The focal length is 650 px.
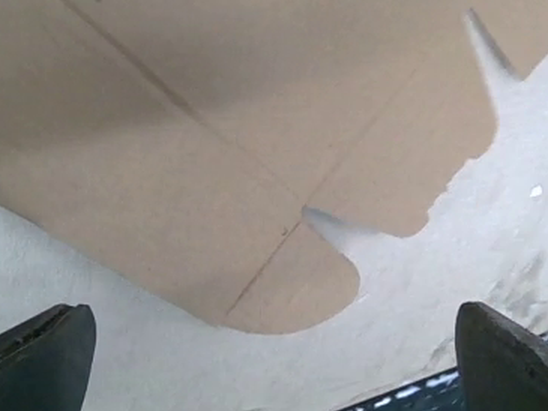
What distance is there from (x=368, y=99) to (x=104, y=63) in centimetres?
9.2

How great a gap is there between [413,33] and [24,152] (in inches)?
5.17

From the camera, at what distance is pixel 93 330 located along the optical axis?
5.88 inches

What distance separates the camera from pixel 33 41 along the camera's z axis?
17.0 centimetres

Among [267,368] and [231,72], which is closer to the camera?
[231,72]

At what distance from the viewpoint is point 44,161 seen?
7.33 inches

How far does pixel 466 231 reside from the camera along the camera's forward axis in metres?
0.282

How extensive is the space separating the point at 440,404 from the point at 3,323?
0.739 ft

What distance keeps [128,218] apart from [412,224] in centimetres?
11.9

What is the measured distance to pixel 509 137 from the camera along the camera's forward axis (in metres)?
0.266

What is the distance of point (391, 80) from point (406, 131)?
0.076ft

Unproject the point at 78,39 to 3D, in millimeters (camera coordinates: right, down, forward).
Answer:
(-52, -44, 175)

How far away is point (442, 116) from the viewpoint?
0.800 ft

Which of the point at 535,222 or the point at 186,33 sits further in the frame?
the point at 535,222

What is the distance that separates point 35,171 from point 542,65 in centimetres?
19.5

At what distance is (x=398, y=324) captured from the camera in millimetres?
292

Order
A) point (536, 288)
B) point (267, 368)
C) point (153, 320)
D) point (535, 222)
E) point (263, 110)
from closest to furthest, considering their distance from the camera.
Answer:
1. point (263, 110)
2. point (153, 320)
3. point (267, 368)
4. point (535, 222)
5. point (536, 288)

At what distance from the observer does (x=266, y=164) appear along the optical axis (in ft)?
0.721

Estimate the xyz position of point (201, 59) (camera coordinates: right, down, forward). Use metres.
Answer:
(-0.021, -0.043, 0.192)

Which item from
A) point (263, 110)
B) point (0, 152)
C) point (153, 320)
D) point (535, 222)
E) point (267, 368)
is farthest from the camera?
point (535, 222)

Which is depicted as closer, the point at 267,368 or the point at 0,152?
the point at 0,152

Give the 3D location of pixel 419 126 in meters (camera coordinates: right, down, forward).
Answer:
(0.055, -0.030, 0.241)

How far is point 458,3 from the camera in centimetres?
22.3
